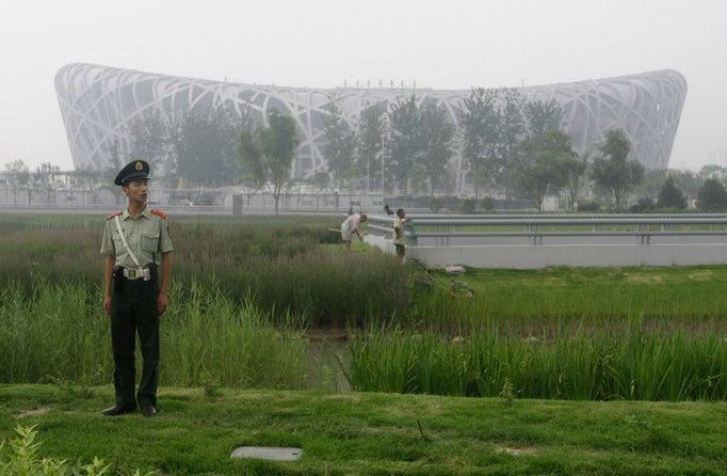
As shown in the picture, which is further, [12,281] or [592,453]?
[12,281]

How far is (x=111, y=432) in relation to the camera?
502cm

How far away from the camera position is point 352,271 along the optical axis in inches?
523

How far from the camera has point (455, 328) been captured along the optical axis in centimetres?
1206

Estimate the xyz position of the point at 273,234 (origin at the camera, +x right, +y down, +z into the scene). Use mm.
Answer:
(-2206, -91, 22234)

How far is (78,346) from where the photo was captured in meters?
7.95

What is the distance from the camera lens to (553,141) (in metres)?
51.2

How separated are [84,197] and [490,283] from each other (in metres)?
59.3

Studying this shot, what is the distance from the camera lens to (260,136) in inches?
1964

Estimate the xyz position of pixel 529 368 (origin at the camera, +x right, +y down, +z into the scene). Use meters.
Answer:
(1.22, 0.96, 6.70)

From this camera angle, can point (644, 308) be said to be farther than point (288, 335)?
Yes

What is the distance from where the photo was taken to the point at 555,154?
46.2 m

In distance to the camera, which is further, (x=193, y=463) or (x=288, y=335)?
(x=288, y=335)

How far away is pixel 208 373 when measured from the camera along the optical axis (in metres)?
6.21

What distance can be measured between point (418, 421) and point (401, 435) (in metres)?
0.13

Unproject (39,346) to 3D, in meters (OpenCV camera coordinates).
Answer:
(-2.77, 0.93, 7.78)

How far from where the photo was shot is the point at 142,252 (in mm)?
5398

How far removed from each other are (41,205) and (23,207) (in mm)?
6999

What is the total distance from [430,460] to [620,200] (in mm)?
52619

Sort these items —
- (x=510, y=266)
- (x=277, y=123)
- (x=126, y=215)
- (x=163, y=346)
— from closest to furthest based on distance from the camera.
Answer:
1. (x=126, y=215)
2. (x=163, y=346)
3. (x=510, y=266)
4. (x=277, y=123)

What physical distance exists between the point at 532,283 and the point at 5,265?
8174 mm

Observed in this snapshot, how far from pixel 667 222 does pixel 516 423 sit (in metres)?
12.7

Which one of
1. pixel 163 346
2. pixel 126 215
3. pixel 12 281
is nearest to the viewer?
pixel 126 215
